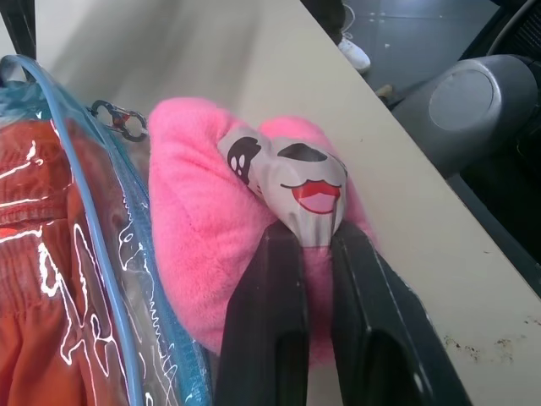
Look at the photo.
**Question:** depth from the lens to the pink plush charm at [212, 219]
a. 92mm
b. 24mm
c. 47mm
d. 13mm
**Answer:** a.

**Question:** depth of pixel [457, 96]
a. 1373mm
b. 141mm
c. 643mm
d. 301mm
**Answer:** d.

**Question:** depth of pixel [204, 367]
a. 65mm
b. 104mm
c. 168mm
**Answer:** b.

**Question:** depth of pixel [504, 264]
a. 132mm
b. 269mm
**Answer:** a.

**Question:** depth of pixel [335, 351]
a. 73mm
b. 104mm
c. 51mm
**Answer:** a.

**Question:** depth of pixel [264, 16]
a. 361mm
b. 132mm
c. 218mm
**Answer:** c.

